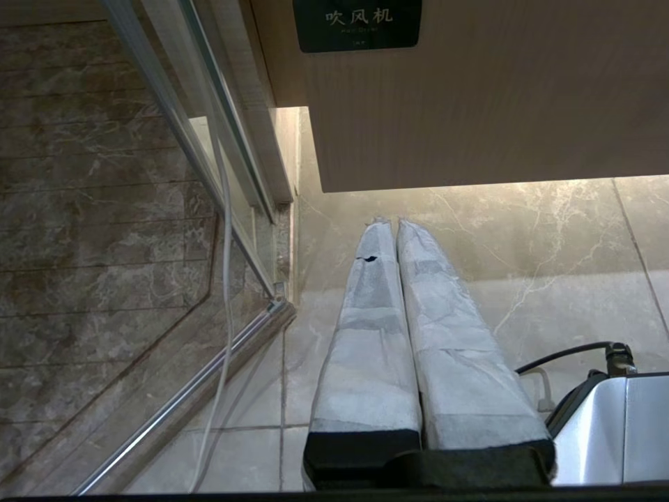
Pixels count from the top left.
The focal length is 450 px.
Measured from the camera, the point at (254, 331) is 23.0 in away.
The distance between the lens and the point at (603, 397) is 14.8 in.
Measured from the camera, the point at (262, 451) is 21.5 in away.
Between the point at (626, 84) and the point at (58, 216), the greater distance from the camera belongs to the point at (58, 216).
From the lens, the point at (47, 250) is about 26.2 in away.
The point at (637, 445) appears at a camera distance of 14.1 in.
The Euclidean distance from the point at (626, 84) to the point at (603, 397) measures 11.3 in.
